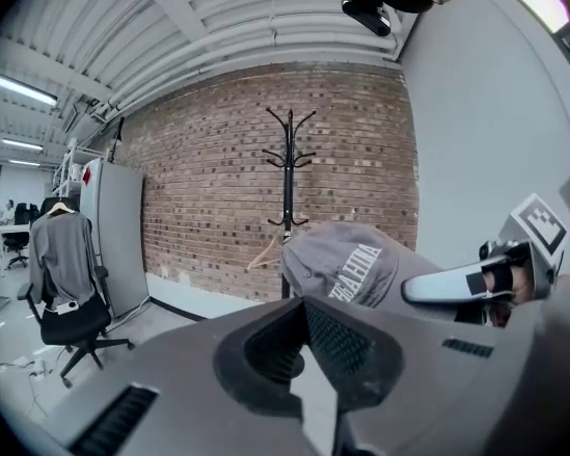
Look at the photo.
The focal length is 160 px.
[request] Let me know the depth of point (269, 293). Answer in metres.
[reply] 1.30
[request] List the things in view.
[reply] Cap, coat rack, hangers, grey shirt, office chairs, cabinet, brick wall, ceiling lights, pipes, grippers, marker tag
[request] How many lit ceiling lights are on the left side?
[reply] There are three lit ceiling lights on the left.
[request] For this image, is point (273, 158) less than 0.5 meters away from the camera? (yes/no)
[reply] no
[request] distance camera the cap at (350, 266)
Answer in metres.
[reply] 0.17
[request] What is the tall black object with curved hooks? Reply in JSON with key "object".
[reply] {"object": "coat rack"}
[request] Distance of the stand at (288, 193) from the lens (metres)?
[reply] 0.90
